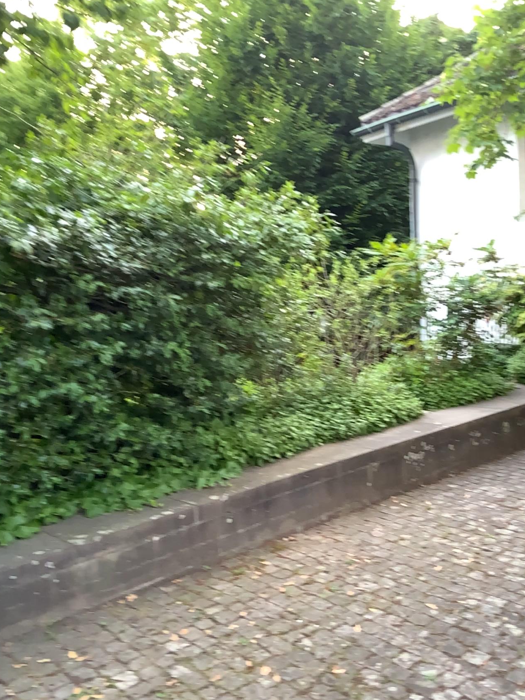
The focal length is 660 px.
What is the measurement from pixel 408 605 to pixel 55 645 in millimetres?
1629

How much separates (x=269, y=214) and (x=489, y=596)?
93.3 inches

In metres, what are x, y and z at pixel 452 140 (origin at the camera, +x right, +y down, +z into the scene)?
(1.31, -1.44, 4.55)

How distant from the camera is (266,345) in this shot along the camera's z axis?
14.2 feet

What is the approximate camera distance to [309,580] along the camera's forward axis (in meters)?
3.47

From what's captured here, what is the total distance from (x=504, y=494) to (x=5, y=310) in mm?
3578

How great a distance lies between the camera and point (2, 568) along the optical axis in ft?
9.77

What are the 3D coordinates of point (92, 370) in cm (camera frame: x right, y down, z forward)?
(-91, 11, 355)

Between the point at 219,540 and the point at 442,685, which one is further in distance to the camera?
the point at 219,540

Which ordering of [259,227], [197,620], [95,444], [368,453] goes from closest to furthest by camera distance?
[197,620] → [95,444] → [259,227] → [368,453]

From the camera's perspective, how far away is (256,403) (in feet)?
14.5

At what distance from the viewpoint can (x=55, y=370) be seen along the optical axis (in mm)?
3459

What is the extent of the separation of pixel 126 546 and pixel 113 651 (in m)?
0.63

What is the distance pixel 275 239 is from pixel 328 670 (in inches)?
94.7

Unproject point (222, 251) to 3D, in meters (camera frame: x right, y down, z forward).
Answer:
(-0.23, -0.57, 3.86)

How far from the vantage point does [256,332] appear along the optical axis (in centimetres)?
419

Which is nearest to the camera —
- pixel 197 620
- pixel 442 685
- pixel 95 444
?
pixel 442 685

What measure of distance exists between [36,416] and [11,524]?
0.55 meters

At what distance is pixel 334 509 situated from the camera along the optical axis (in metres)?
4.47

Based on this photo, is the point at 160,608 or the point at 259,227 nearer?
the point at 160,608

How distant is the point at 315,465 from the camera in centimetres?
435

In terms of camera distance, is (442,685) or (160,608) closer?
(442,685)

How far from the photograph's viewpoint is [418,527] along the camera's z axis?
4.20m
